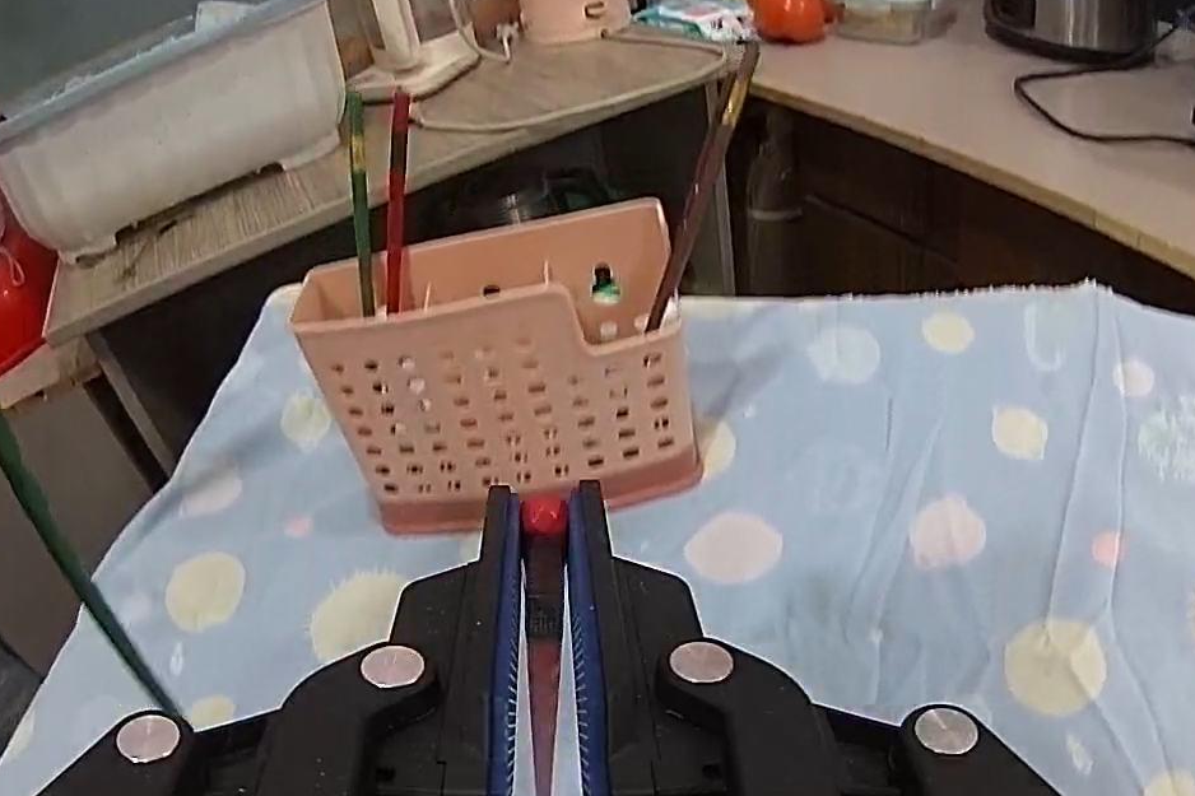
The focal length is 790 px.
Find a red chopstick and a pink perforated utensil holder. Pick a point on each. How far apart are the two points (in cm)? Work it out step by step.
Red chopstick: pixel (394, 212), depth ~ 39.4 cm
Pink perforated utensil holder: pixel (507, 377), depth ~ 37.2 cm
Gap across the image ~ 10.1 cm
Depth gap = 39.4 - 37.2 = 2.2 cm
Straight-line distance = sqrt(gap across the image**2 + depth gap**2) = sqrt(10.1**2 + 2.2**2) = 10.3 cm
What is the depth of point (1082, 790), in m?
0.218
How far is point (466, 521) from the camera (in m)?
0.429
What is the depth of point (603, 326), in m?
0.428
